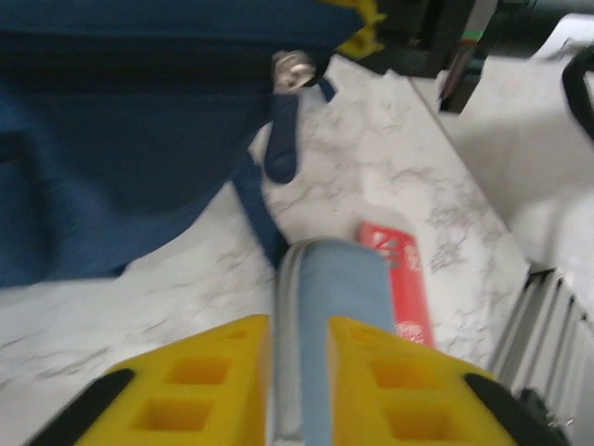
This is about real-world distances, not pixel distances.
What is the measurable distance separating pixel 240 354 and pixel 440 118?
49.4 cm

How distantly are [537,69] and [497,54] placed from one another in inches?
14.77

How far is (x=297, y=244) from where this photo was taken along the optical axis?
0.809 feet

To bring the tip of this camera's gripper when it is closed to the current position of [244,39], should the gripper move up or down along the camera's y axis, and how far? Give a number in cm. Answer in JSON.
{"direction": "up", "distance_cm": 7.9}

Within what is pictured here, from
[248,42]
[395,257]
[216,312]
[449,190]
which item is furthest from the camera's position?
[449,190]

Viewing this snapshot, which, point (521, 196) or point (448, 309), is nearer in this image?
point (448, 309)

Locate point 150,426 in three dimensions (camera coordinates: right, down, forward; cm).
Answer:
(-2.3, 3.2, 5.6)

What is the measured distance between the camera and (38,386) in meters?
0.164

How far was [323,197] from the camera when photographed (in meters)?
0.308

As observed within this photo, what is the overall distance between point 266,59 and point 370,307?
178 mm

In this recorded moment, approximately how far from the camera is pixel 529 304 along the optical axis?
0.434 m

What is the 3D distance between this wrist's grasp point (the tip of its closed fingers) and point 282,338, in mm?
132

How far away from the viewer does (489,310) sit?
0.381 meters

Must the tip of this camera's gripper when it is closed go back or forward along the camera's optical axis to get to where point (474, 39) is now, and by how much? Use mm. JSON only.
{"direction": "forward", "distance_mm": 25}

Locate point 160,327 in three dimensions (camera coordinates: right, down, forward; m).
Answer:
(-0.075, 0.059, 0.201)

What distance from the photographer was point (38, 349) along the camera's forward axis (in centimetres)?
16.8

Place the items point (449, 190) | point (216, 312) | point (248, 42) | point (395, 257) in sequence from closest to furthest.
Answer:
point (248, 42) < point (216, 312) < point (395, 257) < point (449, 190)

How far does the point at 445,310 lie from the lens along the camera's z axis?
341 millimetres

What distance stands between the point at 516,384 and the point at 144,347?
36.5 centimetres

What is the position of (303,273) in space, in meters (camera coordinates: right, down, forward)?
(0.005, 0.033, 0.230)

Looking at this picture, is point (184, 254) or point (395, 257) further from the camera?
point (395, 257)

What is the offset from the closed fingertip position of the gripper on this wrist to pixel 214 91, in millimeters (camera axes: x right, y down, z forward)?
(-24, -66, 7)

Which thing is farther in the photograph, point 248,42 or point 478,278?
point 478,278

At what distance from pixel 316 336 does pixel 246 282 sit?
0.193 feet

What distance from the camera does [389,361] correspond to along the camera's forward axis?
0.070 metres

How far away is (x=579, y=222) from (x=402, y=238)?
0.955ft

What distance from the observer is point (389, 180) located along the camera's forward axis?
0.369 meters
